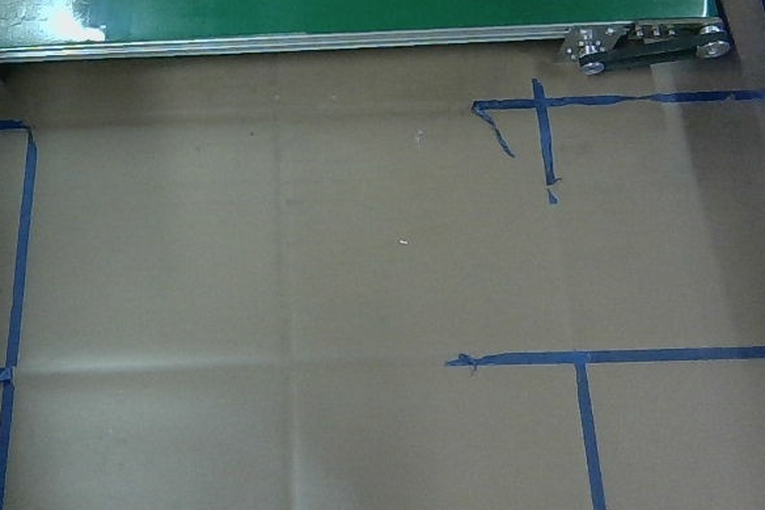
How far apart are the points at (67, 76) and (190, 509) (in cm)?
42.2
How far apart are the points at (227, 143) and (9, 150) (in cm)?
21.1
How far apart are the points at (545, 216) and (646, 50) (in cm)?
18.1
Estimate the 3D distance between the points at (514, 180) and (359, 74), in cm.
17.9
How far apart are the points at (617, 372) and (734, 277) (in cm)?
13.9
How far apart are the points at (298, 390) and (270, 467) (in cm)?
6.6
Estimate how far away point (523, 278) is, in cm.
80.6
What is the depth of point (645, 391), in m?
0.764
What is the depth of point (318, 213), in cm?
83.9
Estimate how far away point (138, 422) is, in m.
0.774
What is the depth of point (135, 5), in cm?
86.5
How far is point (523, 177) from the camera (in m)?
0.842
